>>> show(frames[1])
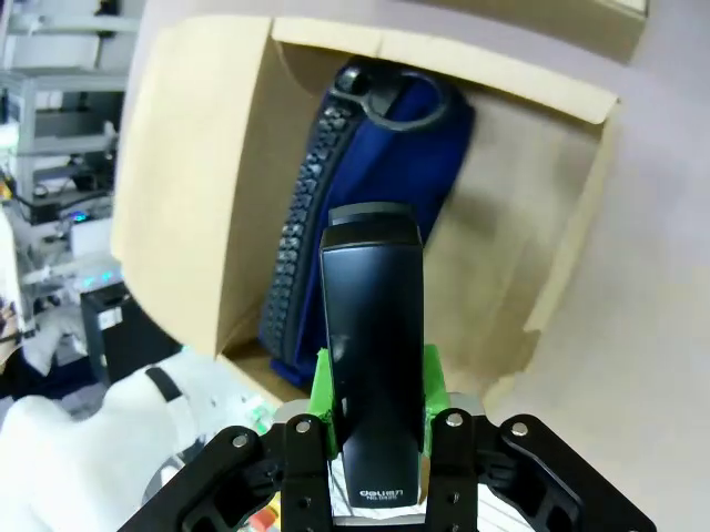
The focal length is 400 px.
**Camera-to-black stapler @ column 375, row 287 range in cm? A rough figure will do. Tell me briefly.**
About 11 centimetres.

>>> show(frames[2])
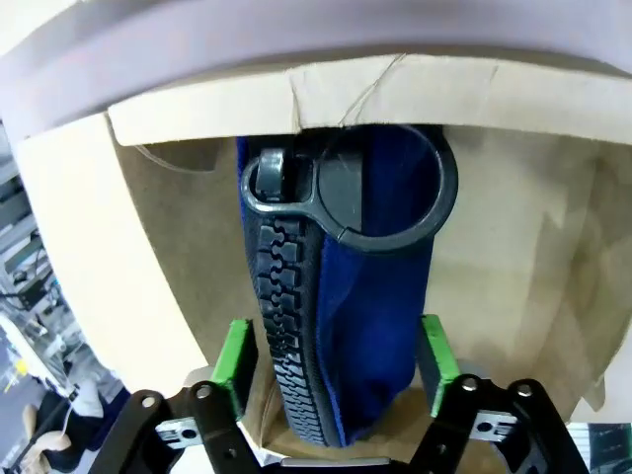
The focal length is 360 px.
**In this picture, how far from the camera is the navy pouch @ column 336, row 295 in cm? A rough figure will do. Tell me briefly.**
Somewhere near 12 centimetres.

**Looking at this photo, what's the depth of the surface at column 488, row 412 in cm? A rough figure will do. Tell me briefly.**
Roughly 9 centimetres from the viewpoint.

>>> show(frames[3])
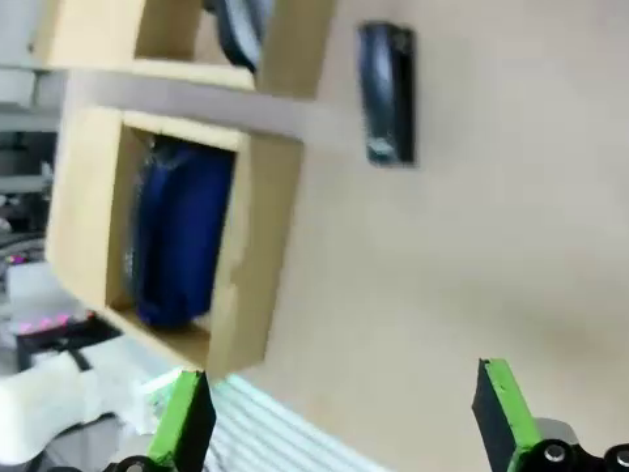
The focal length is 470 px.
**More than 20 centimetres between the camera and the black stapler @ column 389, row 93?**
yes

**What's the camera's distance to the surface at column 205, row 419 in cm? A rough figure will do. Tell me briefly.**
Somewhere near 13 centimetres.

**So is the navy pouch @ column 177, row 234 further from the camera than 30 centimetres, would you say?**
yes

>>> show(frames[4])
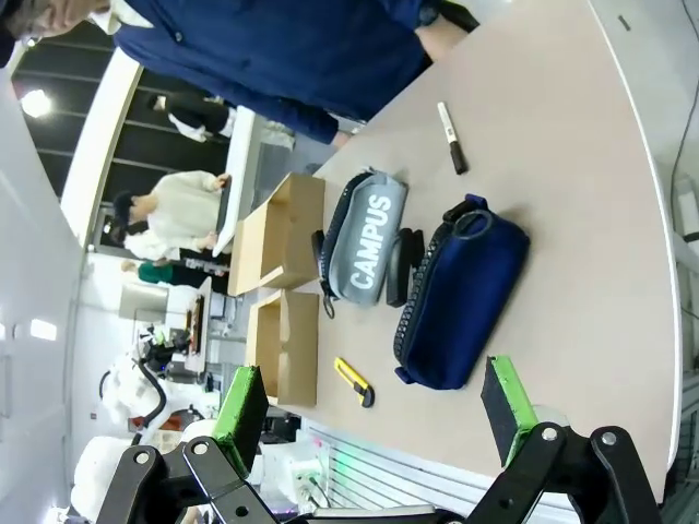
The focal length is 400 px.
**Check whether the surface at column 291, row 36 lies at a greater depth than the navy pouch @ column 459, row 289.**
yes

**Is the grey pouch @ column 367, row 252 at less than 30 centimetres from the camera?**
no

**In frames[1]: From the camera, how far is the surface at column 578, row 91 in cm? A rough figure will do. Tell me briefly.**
It's roughly 13 centimetres from the lens.

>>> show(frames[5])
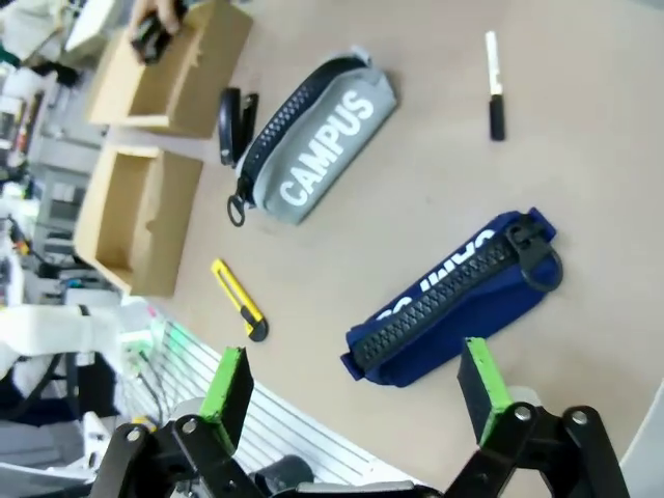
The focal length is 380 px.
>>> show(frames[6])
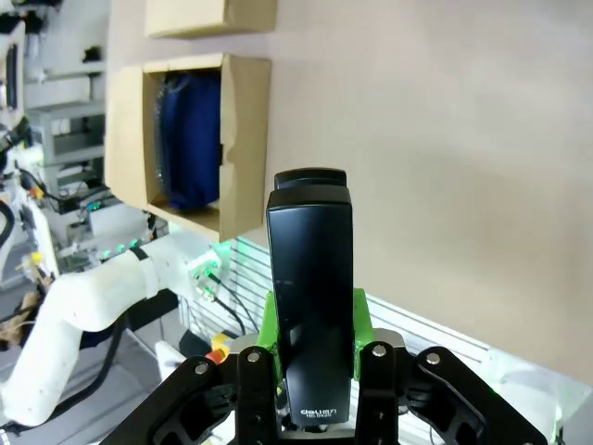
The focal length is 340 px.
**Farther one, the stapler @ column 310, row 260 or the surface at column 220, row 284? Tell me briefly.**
My answer is the surface at column 220, row 284.

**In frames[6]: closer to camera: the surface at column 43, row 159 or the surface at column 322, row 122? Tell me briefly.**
The nearer one is the surface at column 322, row 122.

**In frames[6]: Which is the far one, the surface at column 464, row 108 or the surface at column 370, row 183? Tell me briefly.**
Looks like the surface at column 370, row 183.

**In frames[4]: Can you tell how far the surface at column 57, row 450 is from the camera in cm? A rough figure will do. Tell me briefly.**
Depth: 388 centimetres.

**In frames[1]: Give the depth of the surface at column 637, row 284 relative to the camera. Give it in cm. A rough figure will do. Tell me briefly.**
About 20 centimetres.

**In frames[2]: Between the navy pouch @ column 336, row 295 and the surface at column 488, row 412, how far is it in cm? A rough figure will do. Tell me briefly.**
Best guess: 6 centimetres.

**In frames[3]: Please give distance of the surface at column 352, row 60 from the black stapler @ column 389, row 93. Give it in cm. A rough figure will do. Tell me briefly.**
Estimated: 8 centimetres.

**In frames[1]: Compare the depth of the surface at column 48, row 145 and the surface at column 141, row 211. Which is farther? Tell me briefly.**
That would be the surface at column 48, row 145.

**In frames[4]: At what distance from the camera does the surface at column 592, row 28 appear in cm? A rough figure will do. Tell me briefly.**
Around 32 centimetres.

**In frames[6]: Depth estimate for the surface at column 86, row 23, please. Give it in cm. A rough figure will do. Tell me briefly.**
242 centimetres, roughly.

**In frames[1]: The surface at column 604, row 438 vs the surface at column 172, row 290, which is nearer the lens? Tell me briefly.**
Should be the surface at column 604, row 438.

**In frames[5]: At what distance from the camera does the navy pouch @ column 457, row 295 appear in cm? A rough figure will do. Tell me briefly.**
27 centimetres.

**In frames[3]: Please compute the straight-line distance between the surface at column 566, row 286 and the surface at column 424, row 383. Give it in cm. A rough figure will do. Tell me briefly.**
Around 15 centimetres.

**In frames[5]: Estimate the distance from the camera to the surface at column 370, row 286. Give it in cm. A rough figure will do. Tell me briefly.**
Its depth is about 42 centimetres.

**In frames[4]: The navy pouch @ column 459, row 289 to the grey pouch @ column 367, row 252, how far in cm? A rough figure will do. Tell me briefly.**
25 centimetres

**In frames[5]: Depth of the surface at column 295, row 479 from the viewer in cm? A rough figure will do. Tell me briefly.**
Depth: 57 centimetres.

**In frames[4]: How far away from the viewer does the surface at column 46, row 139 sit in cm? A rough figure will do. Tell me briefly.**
It's about 451 centimetres away.

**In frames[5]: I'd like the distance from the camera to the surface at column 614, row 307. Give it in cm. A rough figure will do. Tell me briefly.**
Its depth is about 28 centimetres.

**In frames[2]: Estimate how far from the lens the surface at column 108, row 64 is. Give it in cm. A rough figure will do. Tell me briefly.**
Maybe 19 centimetres.

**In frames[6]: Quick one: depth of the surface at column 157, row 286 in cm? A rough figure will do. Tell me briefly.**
Looks like 70 centimetres.

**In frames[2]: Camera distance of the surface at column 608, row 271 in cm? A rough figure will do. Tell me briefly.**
Depth: 11 centimetres.

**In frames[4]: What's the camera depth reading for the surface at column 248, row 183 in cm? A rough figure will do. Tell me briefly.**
Its depth is about 208 centimetres.

